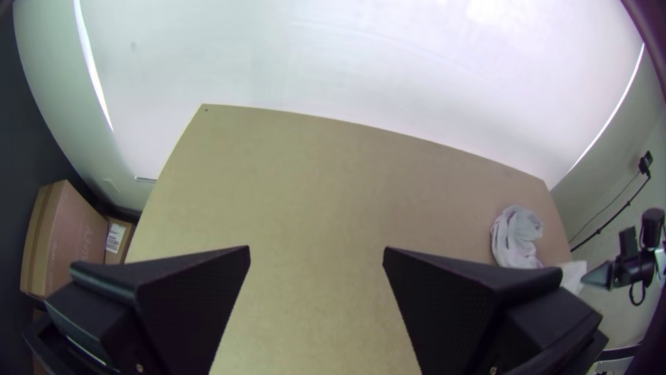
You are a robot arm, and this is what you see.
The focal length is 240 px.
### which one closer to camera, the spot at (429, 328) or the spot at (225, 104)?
spot at (429, 328)

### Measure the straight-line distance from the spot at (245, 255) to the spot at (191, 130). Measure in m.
0.467

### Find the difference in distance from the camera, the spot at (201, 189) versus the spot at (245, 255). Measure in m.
0.287

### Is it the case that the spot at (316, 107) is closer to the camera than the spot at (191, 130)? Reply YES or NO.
NO

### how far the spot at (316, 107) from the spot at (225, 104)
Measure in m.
0.229

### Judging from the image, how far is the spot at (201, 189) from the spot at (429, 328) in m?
0.405

